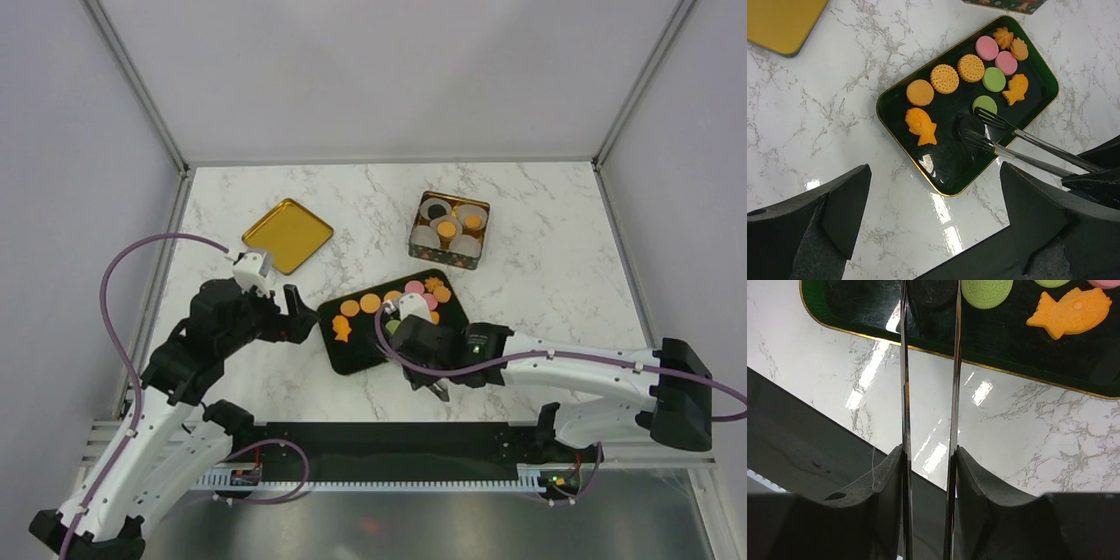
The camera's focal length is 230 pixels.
Input: what sideways move puts the gripper in line with the black cookie @ (971,125)?
Output: 58 millimetres to the right
Input: How far is the dark tray @ (945,158) from my fingertips?
Output: 206 millimetres
Input: How far forward of the tool tip is the black cookie @ (971,125), along the tool axis?
Output: 178 millimetres
